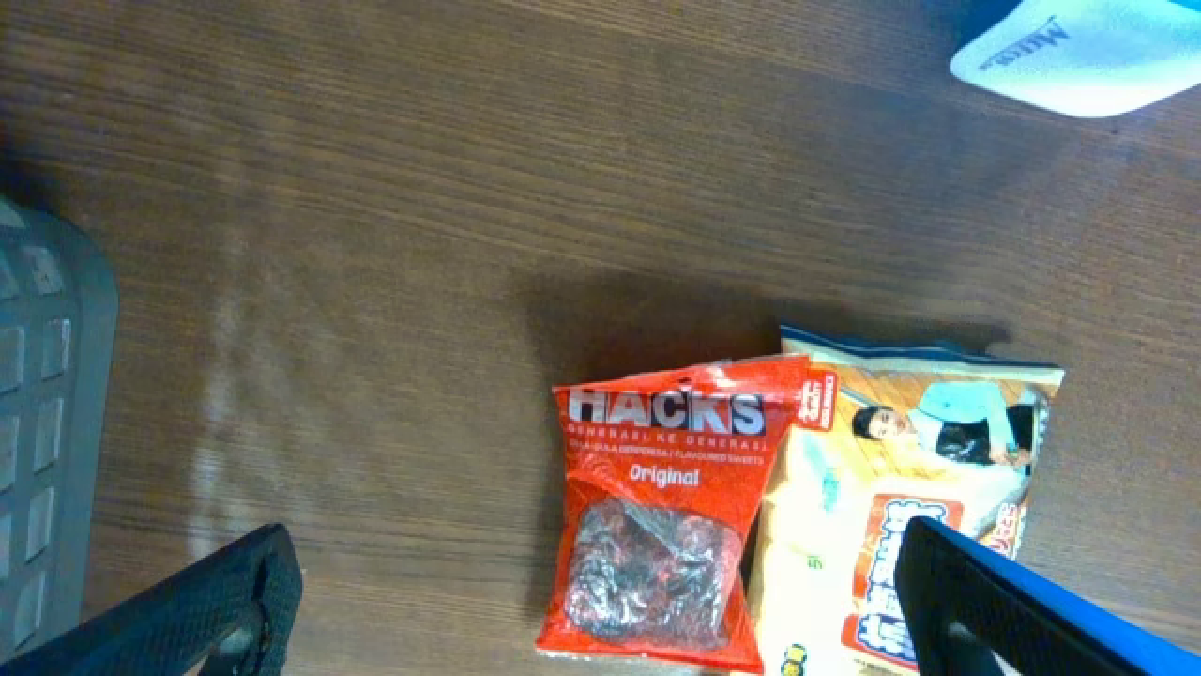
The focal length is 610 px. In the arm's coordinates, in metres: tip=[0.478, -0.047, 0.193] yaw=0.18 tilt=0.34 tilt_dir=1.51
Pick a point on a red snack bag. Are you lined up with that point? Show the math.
Red snack bag: at (672, 432)
Going straight down, the gripper lands at: (565, 356)
Offset right in the picture: about 0.047 m
Offset up in the picture: about -0.029 m
Picture right, in the arm's axes = (cos(yaw), sin(yaw)) = (cos(0.18), sin(0.18)) = (0.984, 0.179)
Picture up, in the arm's axes = (-sin(yaw), cos(yaw)) = (-0.179, 0.984)
Move = offset right * picture right + offset up * picture up = 0.047 * (0.984, 0.179) + (-0.029) * (-0.179, 0.984) = (0.051, -0.020) m
New position = tip + move = (0.478, -0.047) + (0.051, -0.020) = (0.529, -0.067) m
Distance to move = sqrt(0.051^2 + (-0.020)^2) = 0.055 m
Lined up (within 0.02 m)? 0.055 >= 0.02, so no
